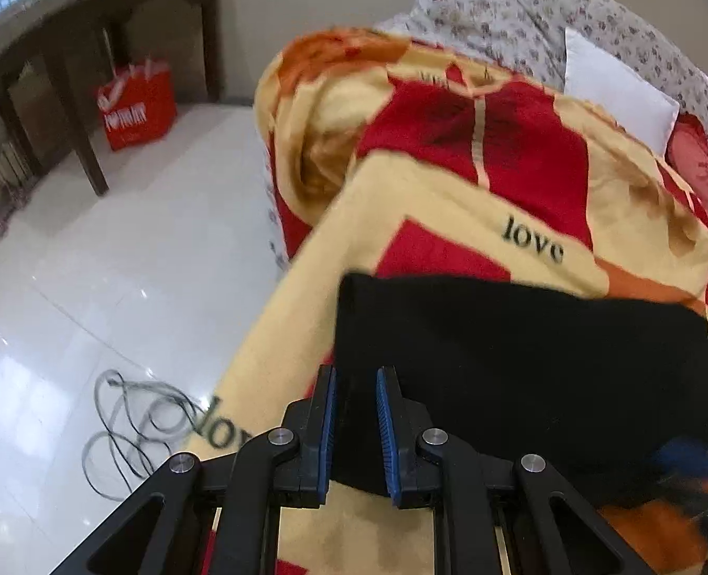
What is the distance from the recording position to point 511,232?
23.4 cm

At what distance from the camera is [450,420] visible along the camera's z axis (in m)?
0.140

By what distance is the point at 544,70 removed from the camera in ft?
1.945

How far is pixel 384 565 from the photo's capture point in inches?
4.50

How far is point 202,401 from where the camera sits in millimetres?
617

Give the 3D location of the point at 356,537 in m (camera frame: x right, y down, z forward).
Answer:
(0.001, 0.121, 0.122)

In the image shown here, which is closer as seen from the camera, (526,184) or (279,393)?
(279,393)

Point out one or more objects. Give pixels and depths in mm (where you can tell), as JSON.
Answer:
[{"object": "red shopping bag", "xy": [136, 107], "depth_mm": 973}, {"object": "coiled grey cable", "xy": [133, 428]}, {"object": "white pillow", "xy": [614, 93]}, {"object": "dark wooden table", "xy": [67, 107]}]

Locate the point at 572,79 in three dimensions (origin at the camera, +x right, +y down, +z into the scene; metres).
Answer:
(0.540, -0.525, 0.538)

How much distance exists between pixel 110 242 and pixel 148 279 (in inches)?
10.38

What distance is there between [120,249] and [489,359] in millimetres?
1063

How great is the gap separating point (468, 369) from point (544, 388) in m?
0.048

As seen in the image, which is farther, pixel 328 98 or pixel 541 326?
pixel 328 98

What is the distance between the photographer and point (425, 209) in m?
0.244

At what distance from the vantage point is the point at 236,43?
3.705 ft

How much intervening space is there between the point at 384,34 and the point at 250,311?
69.5 centimetres

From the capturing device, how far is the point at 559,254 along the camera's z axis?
0.222m

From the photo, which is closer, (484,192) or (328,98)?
(484,192)
